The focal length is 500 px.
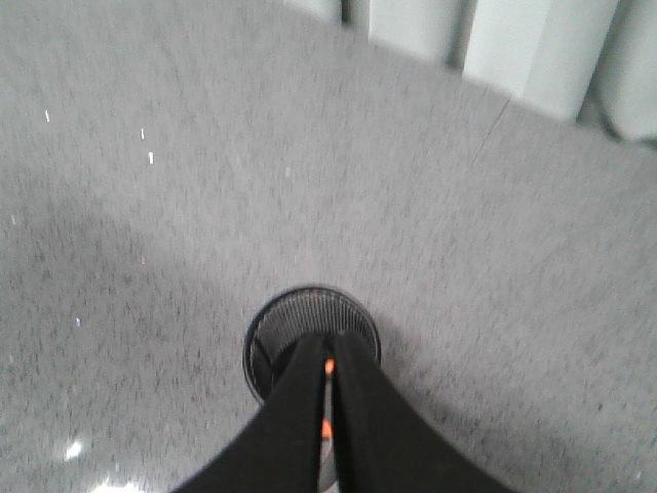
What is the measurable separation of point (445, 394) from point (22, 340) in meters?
0.356

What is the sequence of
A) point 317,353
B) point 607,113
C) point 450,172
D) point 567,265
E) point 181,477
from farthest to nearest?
point 607,113, point 450,172, point 567,265, point 181,477, point 317,353

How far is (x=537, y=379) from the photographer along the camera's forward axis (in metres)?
0.401

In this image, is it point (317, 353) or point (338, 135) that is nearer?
point (317, 353)

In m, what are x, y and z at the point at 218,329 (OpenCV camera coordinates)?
(-0.098, 0.080, 0.430)

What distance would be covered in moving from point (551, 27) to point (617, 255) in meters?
0.207

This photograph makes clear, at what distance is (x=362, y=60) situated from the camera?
56.7 cm

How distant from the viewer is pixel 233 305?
439 mm

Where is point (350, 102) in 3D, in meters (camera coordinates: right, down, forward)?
(0.019, -0.144, 0.541)

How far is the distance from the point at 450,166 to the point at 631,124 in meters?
0.201

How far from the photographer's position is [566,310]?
42.7 cm

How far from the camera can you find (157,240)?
0.472m

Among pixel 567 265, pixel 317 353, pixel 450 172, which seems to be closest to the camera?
pixel 317 353

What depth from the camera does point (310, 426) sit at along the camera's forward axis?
76mm

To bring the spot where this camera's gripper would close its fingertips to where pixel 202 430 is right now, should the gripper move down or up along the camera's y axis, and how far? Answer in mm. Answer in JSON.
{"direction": "down", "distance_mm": 119}

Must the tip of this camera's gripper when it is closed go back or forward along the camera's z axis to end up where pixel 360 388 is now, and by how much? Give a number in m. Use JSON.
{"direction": "back", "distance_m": 0.030}

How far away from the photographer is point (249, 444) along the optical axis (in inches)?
2.82

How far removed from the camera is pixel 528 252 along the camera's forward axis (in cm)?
45.3

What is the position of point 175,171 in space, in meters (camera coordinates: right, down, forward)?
(-0.159, -0.065, 0.508)

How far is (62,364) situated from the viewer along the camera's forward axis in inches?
16.54

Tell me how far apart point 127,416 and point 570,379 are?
1.148 ft

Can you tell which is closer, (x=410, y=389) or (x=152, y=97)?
(x=410, y=389)

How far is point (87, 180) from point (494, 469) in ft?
1.474

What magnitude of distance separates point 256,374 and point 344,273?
0.149m

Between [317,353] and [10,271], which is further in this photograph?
[10,271]

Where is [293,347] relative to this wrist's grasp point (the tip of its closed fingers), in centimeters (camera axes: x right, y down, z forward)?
(-3.2, 5.7, 28.2)

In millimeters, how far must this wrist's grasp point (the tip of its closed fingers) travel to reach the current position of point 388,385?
31
